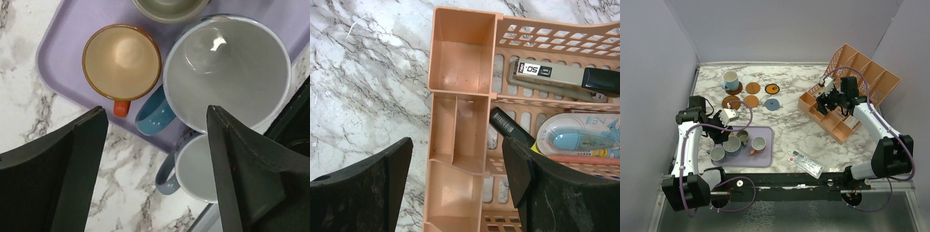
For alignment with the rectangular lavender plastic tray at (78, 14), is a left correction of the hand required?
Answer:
Yep.
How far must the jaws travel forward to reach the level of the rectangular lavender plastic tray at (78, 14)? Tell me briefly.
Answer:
Approximately 5in.
